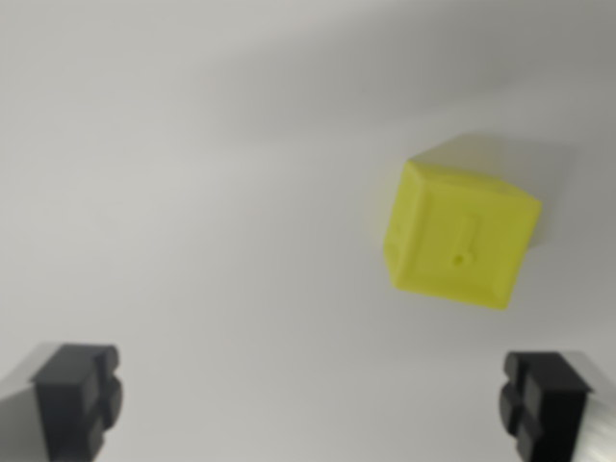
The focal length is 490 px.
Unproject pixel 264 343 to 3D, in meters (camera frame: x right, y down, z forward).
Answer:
(-0.031, 0.067, 0.294)

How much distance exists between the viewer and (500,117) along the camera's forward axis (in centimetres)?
25.1

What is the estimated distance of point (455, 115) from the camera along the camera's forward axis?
25.1 cm

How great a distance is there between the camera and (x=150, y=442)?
317 millimetres

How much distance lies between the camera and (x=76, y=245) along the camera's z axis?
27.7cm

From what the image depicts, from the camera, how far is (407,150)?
257 mm

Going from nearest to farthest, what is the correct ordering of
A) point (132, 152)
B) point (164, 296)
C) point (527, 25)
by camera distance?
point (527, 25), point (132, 152), point (164, 296)

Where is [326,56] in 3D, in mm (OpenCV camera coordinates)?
(6, -88, 243)

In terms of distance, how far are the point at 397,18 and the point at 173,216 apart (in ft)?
0.509

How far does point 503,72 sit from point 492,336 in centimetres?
14.8

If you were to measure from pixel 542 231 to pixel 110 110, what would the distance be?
0.240 m

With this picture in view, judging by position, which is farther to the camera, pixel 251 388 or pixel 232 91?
pixel 251 388

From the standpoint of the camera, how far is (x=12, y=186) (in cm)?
26.8

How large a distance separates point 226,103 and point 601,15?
0.614ft

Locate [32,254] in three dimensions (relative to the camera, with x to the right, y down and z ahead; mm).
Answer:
(-161, 13, 280)

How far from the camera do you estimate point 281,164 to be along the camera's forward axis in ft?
0.855

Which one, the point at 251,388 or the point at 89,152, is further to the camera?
the point at 251,388

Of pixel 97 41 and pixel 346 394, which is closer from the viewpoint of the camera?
pixel 97 41

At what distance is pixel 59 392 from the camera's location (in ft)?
0.287

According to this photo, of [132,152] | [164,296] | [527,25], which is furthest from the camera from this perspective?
[164,296]

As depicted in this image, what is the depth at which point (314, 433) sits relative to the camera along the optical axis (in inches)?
12.32

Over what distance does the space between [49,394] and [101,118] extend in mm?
200

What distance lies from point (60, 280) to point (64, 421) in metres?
0.221
